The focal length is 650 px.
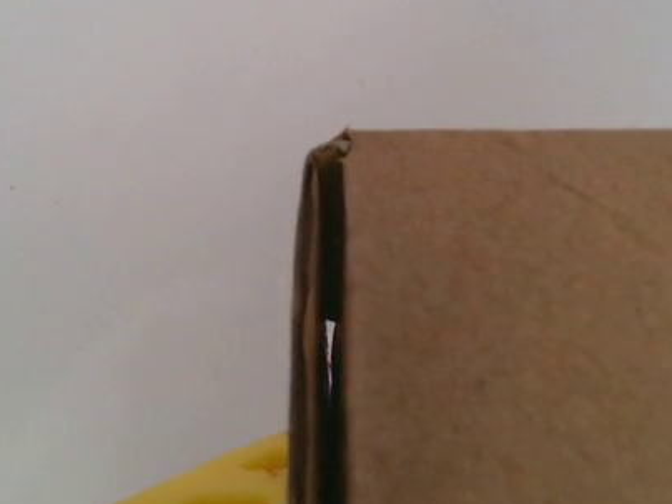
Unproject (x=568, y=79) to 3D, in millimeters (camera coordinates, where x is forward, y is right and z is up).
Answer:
(273, 98, 73)

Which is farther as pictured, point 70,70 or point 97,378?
point 70,70

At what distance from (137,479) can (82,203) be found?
0.119m

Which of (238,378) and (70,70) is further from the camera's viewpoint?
(70,70)

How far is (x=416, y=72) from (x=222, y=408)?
16.3cm

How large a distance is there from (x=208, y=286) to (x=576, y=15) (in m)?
0.196

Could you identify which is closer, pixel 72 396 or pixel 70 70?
pixel 72 396

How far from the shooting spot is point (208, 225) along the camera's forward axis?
27.7 cm

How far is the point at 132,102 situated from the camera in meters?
0.292

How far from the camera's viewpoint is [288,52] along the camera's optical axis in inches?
11.39

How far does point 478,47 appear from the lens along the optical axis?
280 millimetres

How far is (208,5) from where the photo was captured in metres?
0.298

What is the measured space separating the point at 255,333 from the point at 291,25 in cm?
13.8

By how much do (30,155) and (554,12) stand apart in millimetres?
243

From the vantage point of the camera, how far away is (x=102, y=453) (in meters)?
0.263

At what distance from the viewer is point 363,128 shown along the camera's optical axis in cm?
27.7

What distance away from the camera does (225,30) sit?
29.5 centimetres

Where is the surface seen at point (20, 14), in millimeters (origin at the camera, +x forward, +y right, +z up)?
(308, -154, 116)

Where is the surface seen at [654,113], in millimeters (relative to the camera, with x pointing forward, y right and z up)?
(266, 131, 57)

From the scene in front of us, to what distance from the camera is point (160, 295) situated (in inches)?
10.77

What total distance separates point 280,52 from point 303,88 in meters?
0.021
